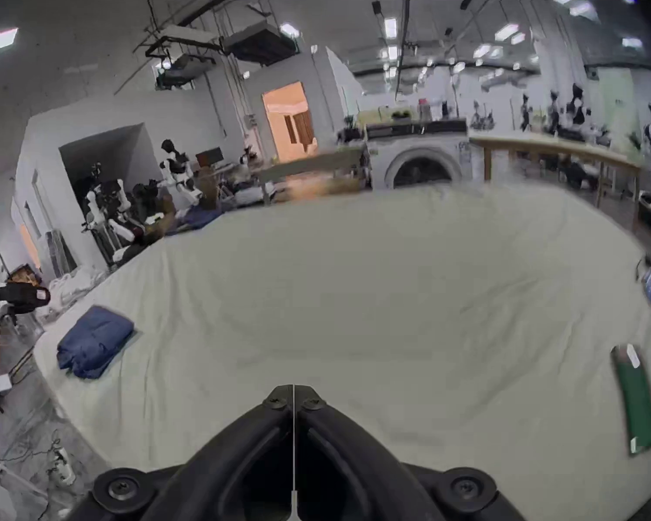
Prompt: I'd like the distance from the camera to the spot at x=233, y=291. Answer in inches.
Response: around 19.9 inches

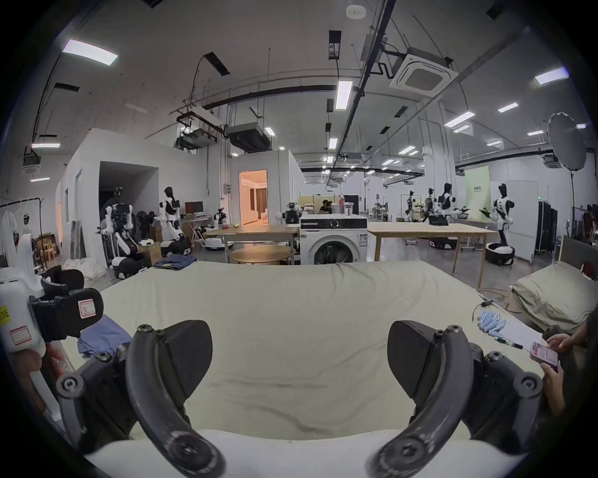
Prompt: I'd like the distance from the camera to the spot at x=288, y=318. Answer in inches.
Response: around 22.4 inches

